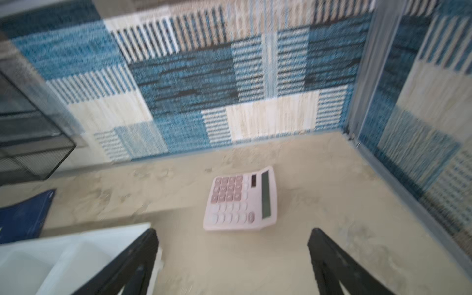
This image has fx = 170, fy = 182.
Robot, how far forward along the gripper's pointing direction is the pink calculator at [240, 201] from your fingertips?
about 18.2 centimetres
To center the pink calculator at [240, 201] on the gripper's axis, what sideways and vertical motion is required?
right by 1.6 centimetres; down by 15.2 centimetres
